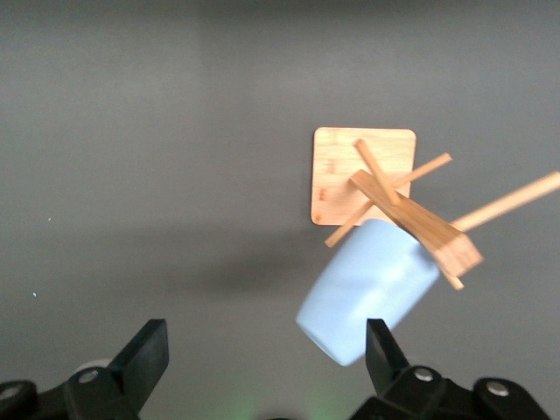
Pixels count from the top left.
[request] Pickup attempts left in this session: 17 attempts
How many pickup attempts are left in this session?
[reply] 17 attempts
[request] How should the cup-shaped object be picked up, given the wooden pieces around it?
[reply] Grip its sides gently and lift slowly so the wooden pieces aren't knocked about.
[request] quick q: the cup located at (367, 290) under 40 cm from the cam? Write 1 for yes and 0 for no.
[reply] 1
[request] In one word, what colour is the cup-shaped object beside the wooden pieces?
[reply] Blue
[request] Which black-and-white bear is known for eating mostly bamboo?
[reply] The giant panda is known for eating mostly bamboo.
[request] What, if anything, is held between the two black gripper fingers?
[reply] Nothing
